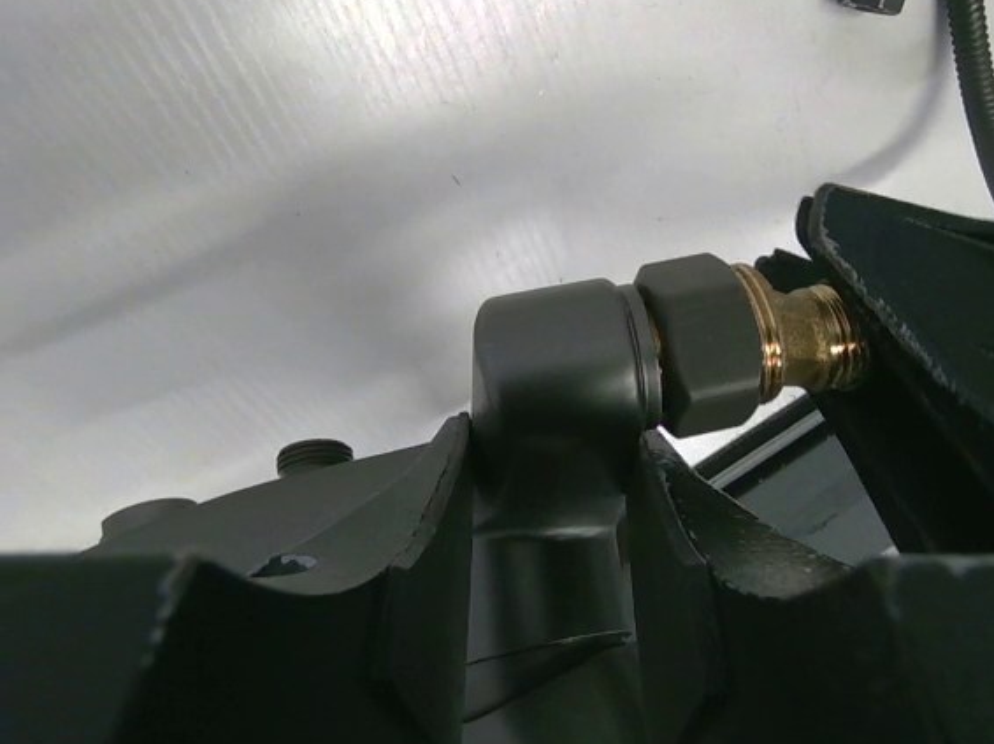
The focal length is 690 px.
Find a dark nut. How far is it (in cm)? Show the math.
Location: (696, 299)
Edges: (687, 257), (721, 429)
Size in pixels = √((721 - 687)² + (429 - 257)²) = 175 px
Actual size ≈ 3.2 cm
Distance from the camera = focal length × actual size / size in pixels = 690 × 3.2 / 175 = 12.6 cm
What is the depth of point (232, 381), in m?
0.239
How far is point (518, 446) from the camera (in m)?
0.121
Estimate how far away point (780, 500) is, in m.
0.396
